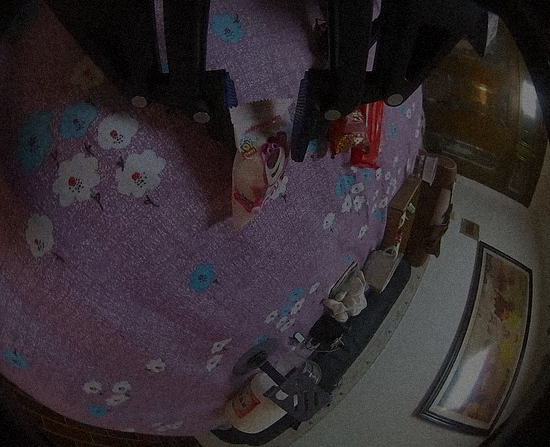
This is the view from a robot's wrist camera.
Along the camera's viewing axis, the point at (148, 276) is 10.9 cm out.
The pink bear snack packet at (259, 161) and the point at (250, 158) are 0.5 cm apart.
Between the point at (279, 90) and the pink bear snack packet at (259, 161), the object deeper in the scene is the point at (279, 90).
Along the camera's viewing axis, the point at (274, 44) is 11.1 cm out.
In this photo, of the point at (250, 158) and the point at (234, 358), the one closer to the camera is the point at (250, 158).
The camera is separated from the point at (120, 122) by 7.4 cm.
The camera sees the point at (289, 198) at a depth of 17.5 cm.
